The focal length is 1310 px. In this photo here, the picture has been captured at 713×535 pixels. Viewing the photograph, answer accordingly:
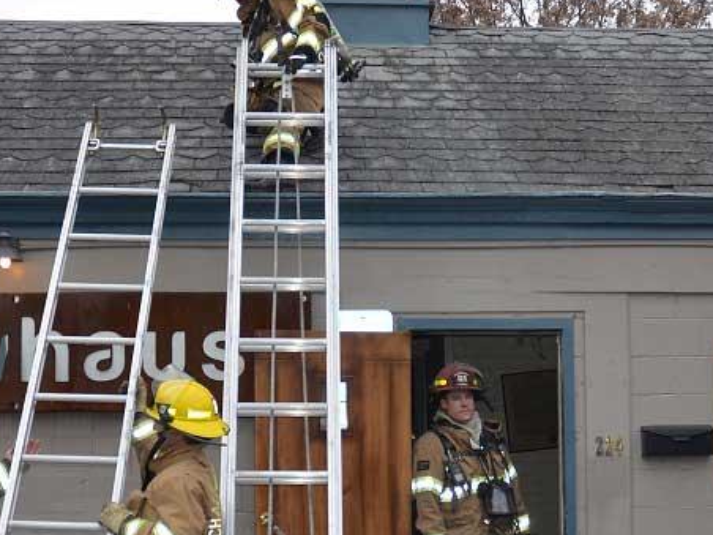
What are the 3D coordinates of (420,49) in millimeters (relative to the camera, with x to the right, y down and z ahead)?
(514, -1720, 10644)

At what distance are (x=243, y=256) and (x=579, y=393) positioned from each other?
89.3 inches

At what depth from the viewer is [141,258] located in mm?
8180

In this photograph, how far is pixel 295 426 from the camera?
7919 mm

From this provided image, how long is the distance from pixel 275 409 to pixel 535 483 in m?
5.34

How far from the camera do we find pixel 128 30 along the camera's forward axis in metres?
11.1

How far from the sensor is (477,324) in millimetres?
8153

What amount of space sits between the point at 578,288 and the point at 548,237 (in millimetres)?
370

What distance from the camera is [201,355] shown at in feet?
26.3

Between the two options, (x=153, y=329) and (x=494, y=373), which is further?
(x=494, y=373)

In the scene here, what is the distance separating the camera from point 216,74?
10091 millimetres

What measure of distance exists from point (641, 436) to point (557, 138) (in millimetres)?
2195

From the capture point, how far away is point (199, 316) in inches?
317

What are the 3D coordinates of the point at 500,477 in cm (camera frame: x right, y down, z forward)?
(87, 126, 774)

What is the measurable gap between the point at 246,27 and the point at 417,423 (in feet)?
12.6

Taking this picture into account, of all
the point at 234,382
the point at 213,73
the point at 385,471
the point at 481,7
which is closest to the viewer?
the point at 234,382

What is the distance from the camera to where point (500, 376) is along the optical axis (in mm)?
11331

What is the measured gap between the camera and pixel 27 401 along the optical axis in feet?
19.9

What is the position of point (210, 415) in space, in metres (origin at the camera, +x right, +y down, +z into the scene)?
(-0.65, 0.67, 5.83)

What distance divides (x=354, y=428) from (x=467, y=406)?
0.70 metres

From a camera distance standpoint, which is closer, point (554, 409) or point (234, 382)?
point (234, 382)

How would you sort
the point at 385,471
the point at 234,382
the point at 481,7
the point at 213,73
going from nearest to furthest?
the point at 234,382
the point at 385,471
the point at 213,73
the point at 481,7
